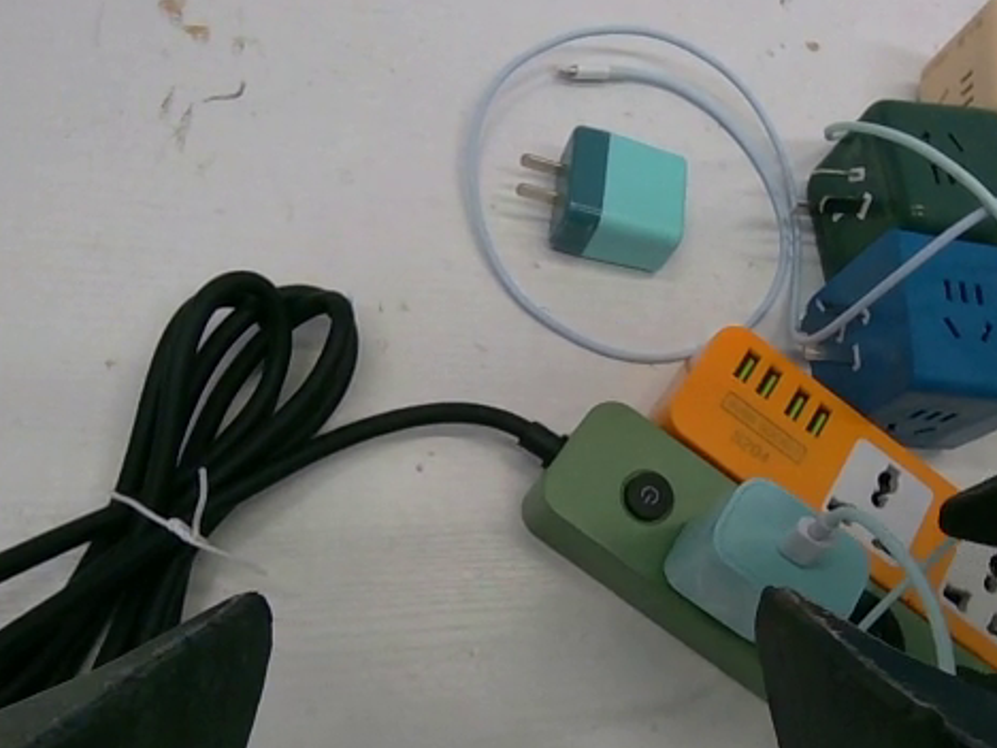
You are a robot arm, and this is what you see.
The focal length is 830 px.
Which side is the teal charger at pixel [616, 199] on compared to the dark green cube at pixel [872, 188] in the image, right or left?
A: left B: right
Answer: A
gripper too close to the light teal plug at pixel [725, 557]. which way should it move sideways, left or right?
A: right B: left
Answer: B
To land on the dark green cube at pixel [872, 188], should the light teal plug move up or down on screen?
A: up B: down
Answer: A
